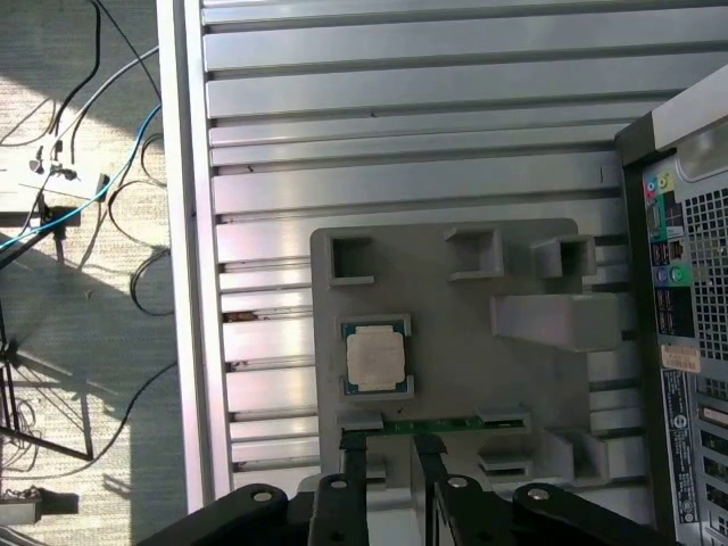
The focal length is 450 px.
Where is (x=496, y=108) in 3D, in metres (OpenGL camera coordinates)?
(0.112, 0.143, -0.374)

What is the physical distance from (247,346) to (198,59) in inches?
9.40

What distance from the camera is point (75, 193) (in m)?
1.175

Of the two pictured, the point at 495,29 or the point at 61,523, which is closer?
the point at 495,29

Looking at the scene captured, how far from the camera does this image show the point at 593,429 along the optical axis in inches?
14.42

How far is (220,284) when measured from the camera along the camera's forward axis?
0.364 metres

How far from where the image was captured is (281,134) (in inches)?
14.53

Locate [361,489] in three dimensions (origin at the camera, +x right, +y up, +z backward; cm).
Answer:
(0.0, -5.2, -11.0)

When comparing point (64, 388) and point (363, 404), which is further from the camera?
point (64, 388)

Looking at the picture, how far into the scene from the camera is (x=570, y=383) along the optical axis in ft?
1.182

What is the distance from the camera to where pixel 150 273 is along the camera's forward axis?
118.7 cm

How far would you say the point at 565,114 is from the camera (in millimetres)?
375

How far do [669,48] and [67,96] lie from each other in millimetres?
1373

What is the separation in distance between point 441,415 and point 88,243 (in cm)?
116.3

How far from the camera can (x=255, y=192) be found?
0.366 metres

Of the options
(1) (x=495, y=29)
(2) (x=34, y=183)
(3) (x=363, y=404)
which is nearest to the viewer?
(3) (x=363, y=404)

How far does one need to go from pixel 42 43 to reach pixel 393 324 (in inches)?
55.40
